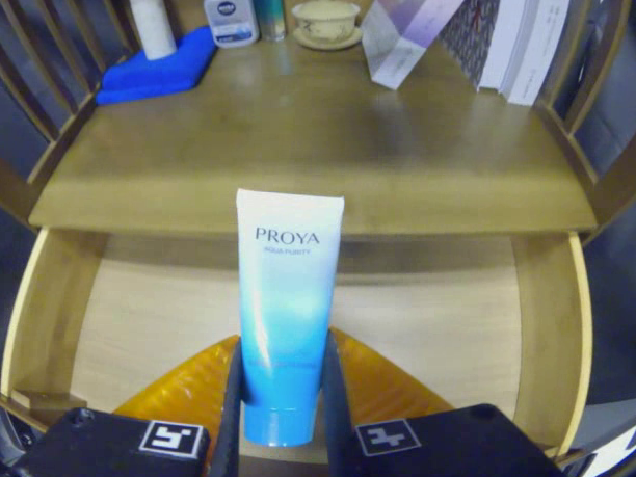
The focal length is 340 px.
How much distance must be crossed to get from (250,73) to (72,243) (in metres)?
0.296

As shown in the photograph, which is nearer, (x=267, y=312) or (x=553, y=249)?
(x=267, y=312)

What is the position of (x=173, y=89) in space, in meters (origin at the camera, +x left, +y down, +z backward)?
(0.161, -0.189, -0.313)

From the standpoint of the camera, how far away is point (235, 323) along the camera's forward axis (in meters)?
0.306

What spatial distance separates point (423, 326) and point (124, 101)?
1.415 ft

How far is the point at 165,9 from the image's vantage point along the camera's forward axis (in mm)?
297

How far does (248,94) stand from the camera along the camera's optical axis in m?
0.308

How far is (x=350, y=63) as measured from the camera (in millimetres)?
332

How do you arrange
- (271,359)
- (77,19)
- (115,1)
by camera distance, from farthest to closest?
(115,1) > (77,19) > (271,359)

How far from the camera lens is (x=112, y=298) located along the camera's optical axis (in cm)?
31.4

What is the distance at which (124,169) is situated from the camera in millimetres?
262

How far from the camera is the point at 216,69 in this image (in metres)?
0.340

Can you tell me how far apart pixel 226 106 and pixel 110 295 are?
26.7 centimetres

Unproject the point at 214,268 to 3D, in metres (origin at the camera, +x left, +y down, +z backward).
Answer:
(0.106, 0.037, -0.334)

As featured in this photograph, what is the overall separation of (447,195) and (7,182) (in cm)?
38.2

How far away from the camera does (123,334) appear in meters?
0.296

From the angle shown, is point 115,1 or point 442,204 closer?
point 442,204
